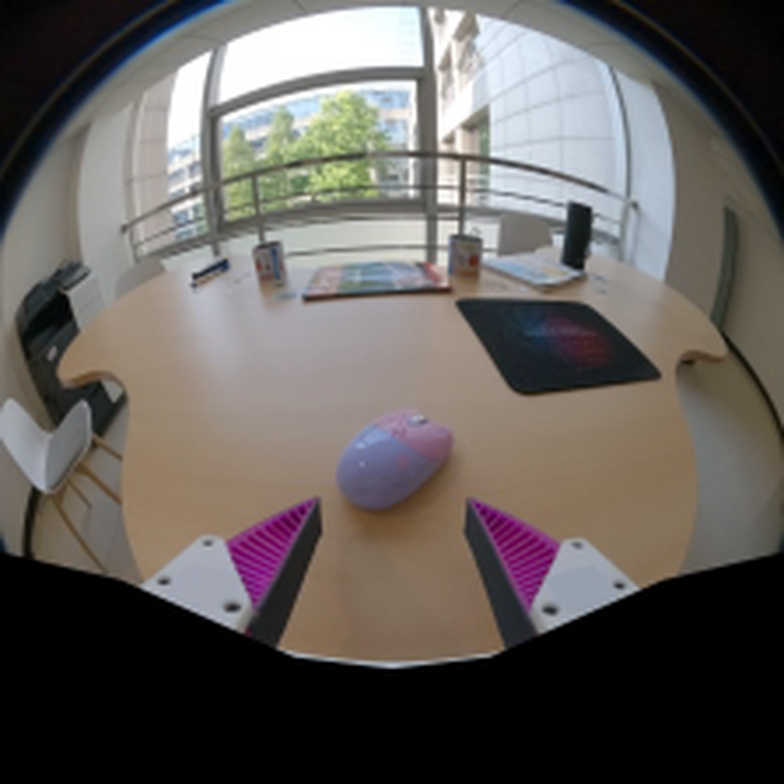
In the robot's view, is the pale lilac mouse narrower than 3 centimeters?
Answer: no
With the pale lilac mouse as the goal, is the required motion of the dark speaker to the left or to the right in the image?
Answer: left
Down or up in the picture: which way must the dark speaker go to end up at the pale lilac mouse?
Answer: down
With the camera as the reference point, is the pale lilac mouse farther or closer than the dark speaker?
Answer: closer
